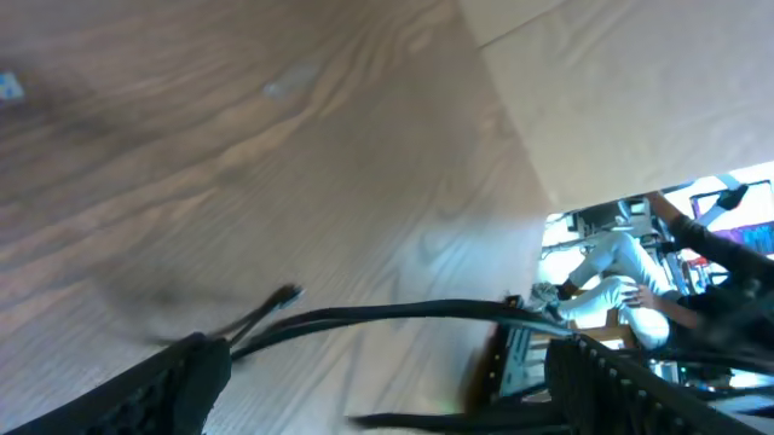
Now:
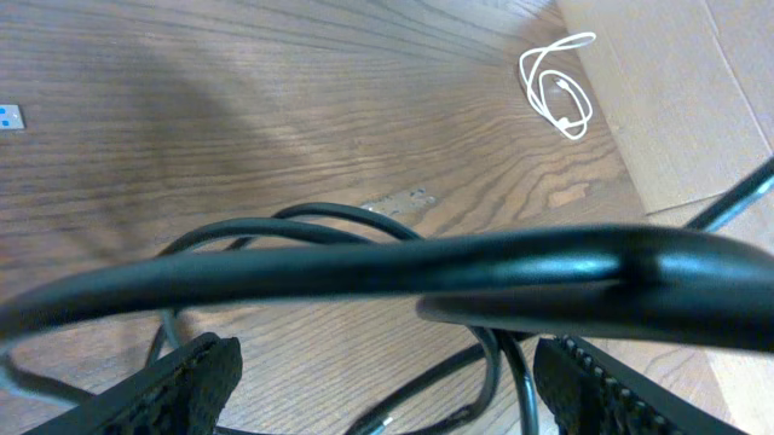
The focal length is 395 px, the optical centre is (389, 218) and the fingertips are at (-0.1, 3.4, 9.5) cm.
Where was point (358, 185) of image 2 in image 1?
[255, 68]
